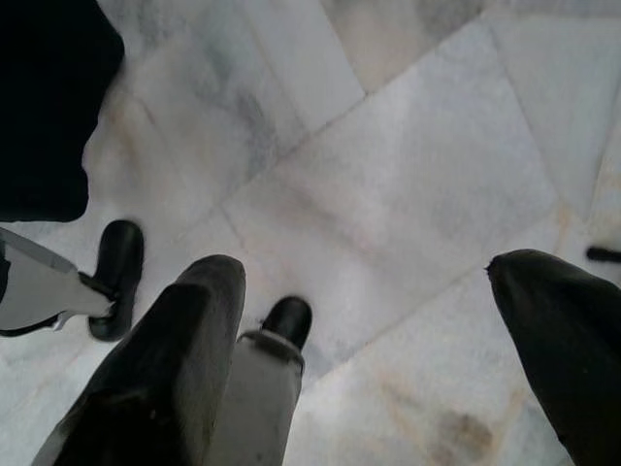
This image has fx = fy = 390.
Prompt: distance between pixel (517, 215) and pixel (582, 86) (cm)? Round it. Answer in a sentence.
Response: I get 23 centimeters.

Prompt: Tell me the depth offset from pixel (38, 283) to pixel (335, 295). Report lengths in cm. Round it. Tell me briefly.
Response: 24 centimeters more distance.

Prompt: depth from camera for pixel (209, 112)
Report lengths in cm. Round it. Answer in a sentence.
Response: Its depth is about 64 centimeters.

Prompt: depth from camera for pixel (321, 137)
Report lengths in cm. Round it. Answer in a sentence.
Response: The camera is 64 centimeters from pixel (321, 137).

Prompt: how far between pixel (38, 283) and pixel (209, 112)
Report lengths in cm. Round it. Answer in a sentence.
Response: The distance is about 37 centimeters.

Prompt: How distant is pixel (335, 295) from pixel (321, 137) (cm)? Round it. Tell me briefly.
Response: Looks like 26 centimeters.

